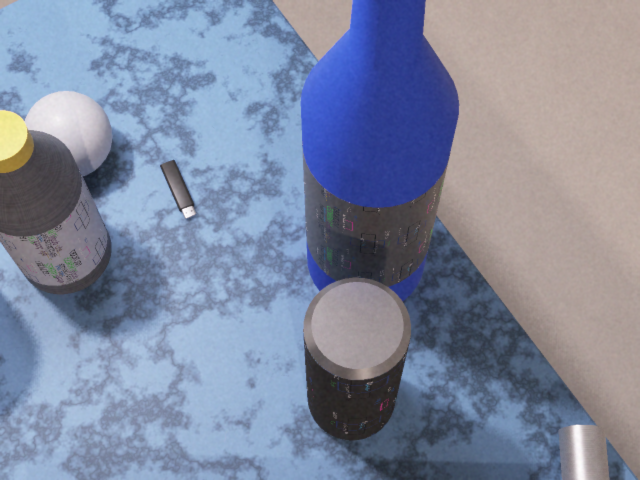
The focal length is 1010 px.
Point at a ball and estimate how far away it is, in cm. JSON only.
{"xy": [74, 126], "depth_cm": 63.4}
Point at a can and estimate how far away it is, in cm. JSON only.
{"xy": [354, 356], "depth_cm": 48.7}
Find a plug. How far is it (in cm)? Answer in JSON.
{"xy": [178, 189], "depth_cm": 67.0}
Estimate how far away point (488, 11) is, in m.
1.483
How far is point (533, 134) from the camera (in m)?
1.397
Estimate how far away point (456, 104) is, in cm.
48.0
